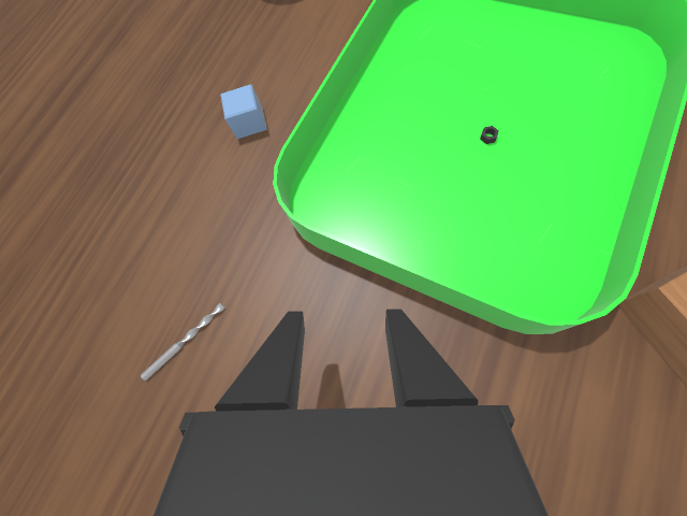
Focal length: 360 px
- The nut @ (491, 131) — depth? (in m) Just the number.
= 0.233
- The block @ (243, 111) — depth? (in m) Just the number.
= 0.244
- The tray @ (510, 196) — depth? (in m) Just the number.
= 0.219
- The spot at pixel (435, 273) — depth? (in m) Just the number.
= 0.209
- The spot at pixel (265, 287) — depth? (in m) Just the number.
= 0.224
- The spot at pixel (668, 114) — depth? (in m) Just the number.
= 0.204
